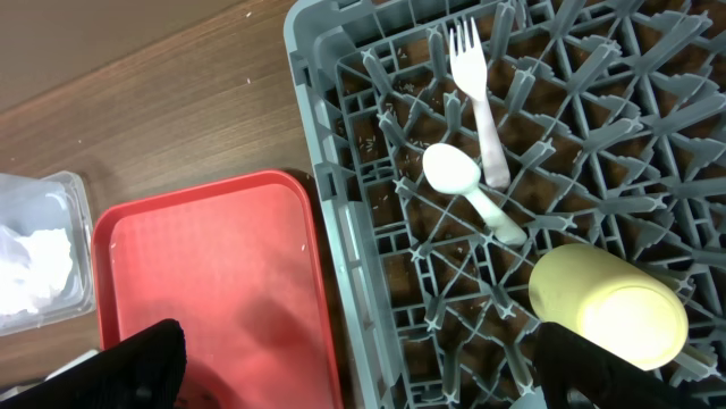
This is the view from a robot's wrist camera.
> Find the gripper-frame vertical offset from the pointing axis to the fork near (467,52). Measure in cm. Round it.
up by 6 cm
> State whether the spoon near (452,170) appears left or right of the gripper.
right
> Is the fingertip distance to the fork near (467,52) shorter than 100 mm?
no
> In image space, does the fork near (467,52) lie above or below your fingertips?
above
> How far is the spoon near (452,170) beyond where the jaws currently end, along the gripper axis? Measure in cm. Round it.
16 cm
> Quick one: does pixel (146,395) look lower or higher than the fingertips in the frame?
lower
